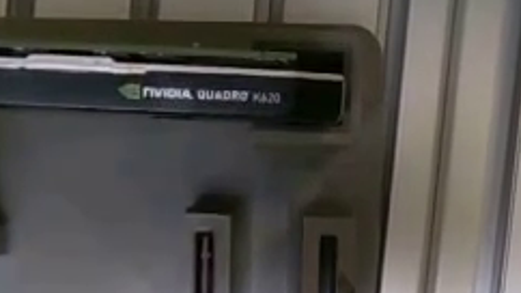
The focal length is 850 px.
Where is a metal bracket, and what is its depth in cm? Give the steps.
Position in the image: (321, 231)
Edges: (299, 274), (353, 276)
Size in pixels = sqrt((353 - 299)**2 + (276 - 274)**2) = 54 px
Real size ~ 1.7 cm
Depth = focal length * real size / size in pixels = 850 * 1.7 / 54 = 26.8 cm
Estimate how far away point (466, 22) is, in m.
0.266
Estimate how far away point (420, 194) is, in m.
0.272
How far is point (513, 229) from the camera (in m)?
0.274
